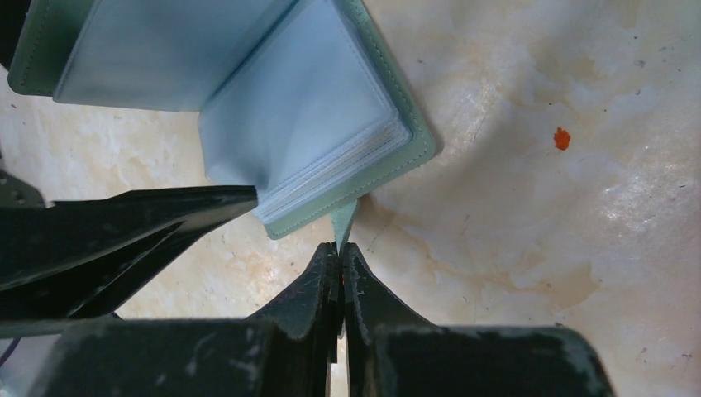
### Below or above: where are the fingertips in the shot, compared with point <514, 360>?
Above

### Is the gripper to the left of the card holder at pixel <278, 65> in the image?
No

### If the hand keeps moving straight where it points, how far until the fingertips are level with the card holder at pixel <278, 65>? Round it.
6 cm

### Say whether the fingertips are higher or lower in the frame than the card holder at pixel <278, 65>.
Lower

